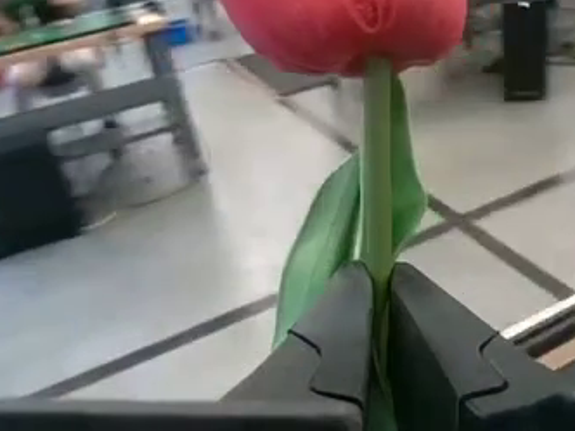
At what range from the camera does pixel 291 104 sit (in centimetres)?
412.0

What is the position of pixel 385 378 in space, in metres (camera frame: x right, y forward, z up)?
(0.017, 0.095, -0.027)

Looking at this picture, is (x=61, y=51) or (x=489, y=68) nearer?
(x=61, y=51)

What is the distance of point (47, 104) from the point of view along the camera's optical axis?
3206mm

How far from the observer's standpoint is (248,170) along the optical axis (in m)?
3.318

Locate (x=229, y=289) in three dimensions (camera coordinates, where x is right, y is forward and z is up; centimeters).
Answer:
(-23.2, 234.5, -30.3)

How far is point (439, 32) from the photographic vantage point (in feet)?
0.303

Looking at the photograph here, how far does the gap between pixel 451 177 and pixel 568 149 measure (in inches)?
24.28

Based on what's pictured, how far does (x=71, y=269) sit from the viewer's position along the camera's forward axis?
2765mm

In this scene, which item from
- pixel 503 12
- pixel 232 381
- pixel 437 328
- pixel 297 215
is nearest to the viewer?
pixel 437 328

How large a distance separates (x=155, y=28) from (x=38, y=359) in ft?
5.706

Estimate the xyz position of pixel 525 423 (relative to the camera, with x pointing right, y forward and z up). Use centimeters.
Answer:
(2.1, 4.8, -1.8)

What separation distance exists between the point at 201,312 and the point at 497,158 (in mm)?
1642

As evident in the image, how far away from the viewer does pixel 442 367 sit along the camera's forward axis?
0.067 metres

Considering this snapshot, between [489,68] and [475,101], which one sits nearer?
[475,101]

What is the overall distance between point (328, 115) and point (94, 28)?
156.0 centimetres

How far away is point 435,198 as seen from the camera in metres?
2.576

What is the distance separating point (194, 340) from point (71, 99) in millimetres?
1723

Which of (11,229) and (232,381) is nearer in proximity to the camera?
(232,381)

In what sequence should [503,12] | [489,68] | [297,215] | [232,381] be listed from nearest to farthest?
[232,381], [297,215], [503,12], [489,68]

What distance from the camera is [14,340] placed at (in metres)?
2.359

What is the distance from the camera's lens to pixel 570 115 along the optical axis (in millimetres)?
3002

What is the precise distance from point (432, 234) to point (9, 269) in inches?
81.46
